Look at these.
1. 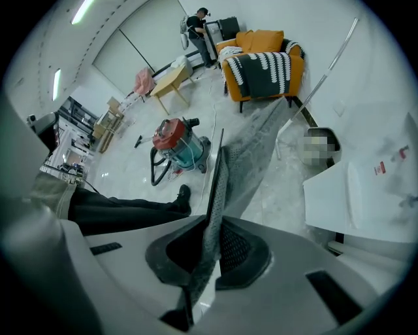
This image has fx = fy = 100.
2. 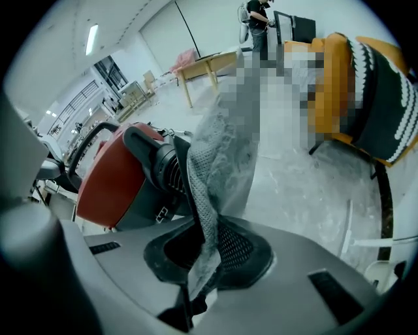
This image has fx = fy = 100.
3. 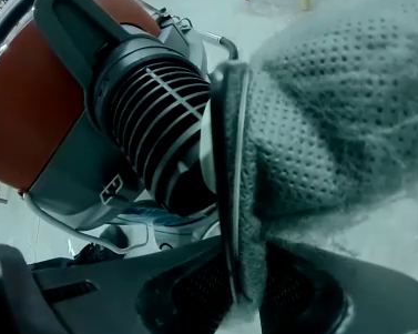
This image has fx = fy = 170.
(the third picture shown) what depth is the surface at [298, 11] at 22.2 inches
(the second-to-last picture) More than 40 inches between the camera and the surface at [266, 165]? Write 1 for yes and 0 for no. 0
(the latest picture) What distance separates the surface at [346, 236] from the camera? 11.7 inches
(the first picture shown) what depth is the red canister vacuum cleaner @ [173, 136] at 22.7 inches
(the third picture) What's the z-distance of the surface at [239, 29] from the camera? 25.5 inches
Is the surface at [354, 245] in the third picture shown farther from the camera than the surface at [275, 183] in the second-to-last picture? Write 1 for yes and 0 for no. 0
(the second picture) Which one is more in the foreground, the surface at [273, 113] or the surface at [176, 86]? The surface at [273, 113]
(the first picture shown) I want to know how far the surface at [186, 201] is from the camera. 32.4 inches
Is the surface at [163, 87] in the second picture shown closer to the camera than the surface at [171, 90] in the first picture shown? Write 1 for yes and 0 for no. 0
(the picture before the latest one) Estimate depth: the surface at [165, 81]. 106.7 inches
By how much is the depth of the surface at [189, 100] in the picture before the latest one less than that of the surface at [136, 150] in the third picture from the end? 20.6 inches
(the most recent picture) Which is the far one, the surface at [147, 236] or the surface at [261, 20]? The surface at [261, 20]
